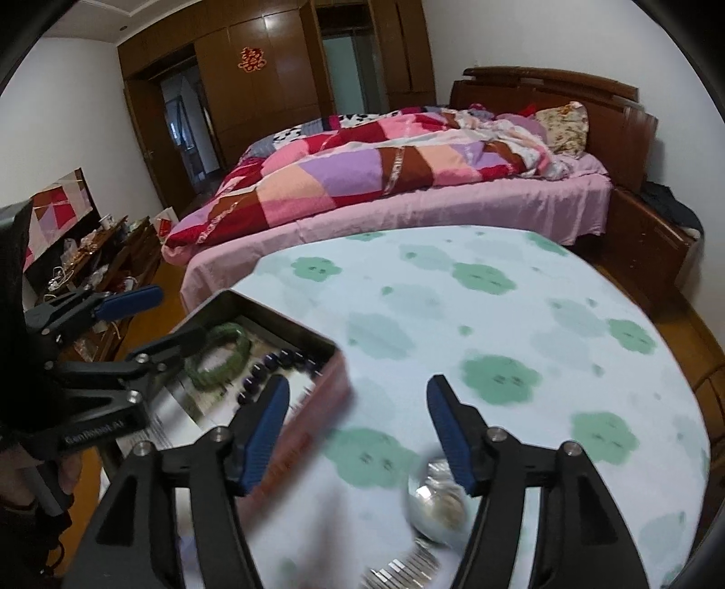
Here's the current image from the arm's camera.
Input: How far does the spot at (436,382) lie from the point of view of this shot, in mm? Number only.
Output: 109
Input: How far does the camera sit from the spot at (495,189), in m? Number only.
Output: 0.824
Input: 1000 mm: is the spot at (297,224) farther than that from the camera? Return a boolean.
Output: false
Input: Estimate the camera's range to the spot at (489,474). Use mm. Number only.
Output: 62
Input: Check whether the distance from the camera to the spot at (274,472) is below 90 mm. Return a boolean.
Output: false
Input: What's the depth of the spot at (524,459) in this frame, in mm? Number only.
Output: 65
